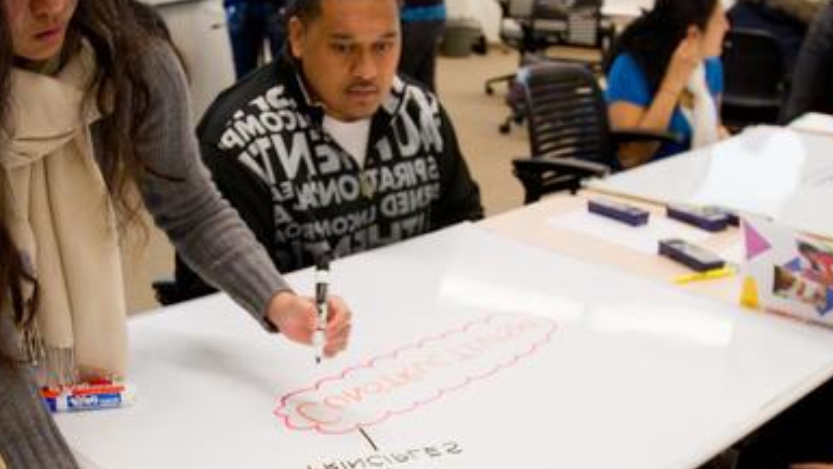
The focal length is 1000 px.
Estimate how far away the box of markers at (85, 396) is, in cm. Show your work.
Endpoints: (43, 400), (131, 391)
True span ≈ 12.1 cm
Span in the image = √((131 - 43)² + (400 - 391)²) = 88 px
Depth = focal length × true span / span in the image = 1000 × 12.1 / 88 = 137.5 cm
